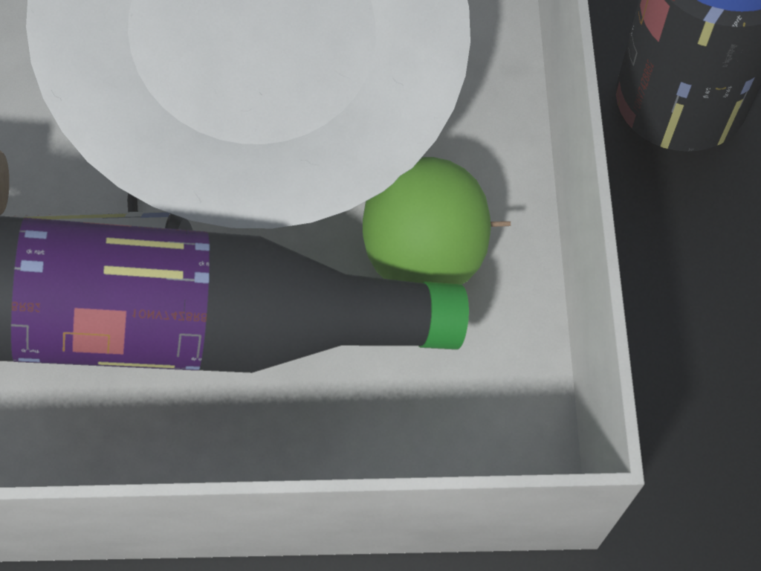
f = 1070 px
From this vantage point, how far off is the bottle at (198,300)? approx. 43.4 cm
Distance, the bottle at (198,300) to point (574,338)? approx. 19.0 cm
What depth does the camera see point (475,99) at? approx. 59.8 cm
what depth is point (304,102) at approx. 52.2 cm
